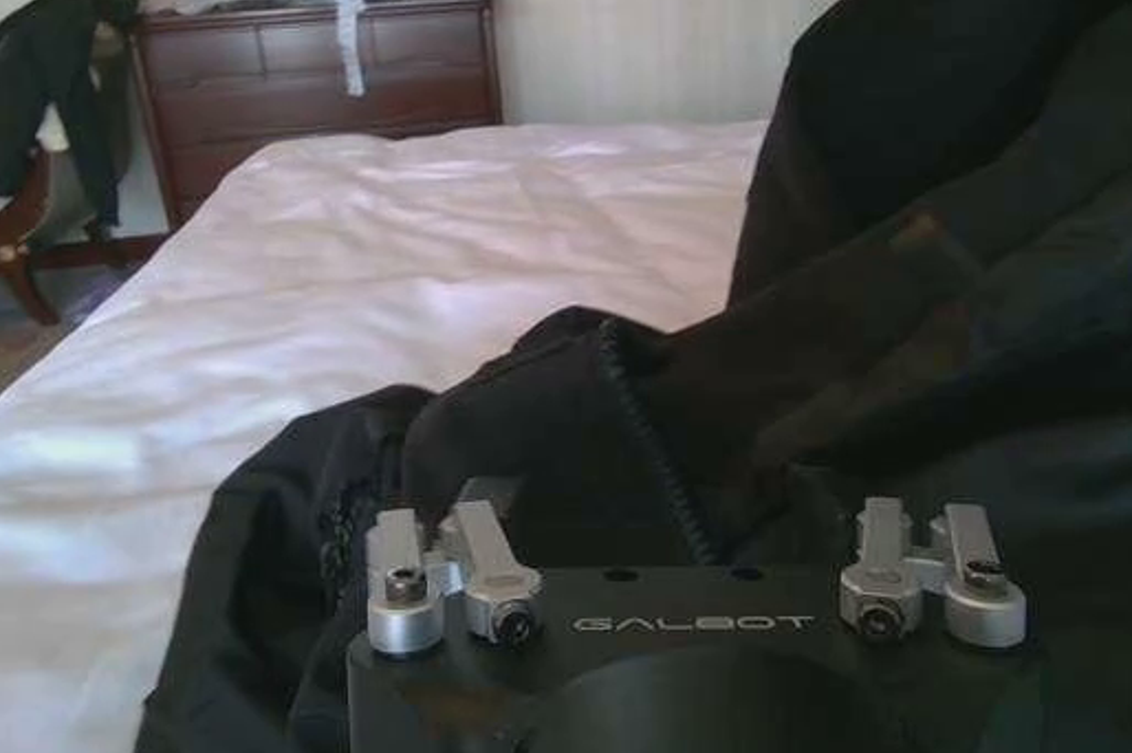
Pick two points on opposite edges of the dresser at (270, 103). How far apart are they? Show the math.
Actual size ≈ 114.8 cm
Endpoints: (148, 124), (495, 66)
Apparent size = √((495 - 148)² + (124 - 66)²) = 352 px
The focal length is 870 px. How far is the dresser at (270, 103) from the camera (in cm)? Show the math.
Depth = focal length × actual size / apparent size = 870 × 114.8 / 352 = 283.7 cm
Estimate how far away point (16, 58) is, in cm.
237.7
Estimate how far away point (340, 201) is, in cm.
109.6
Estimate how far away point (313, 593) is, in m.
0.310
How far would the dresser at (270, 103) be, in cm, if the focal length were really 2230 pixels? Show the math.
Depth = focal length × actual size / apparent size = 2230 × 114.8 / 352 = 727.3 cm
